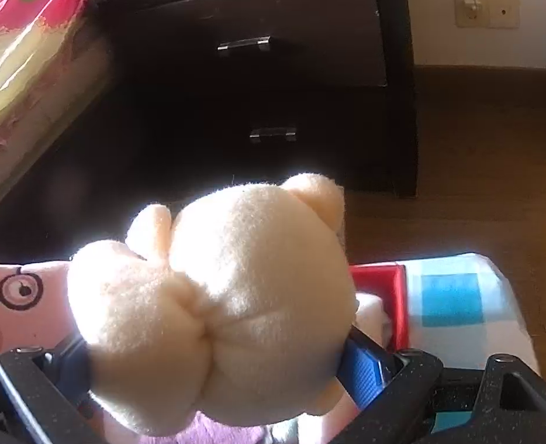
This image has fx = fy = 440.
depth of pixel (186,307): 104 mm
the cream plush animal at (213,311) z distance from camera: 103 mm
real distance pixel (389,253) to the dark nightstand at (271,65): 373 mm
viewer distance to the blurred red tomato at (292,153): Can't see any blurred red tomato
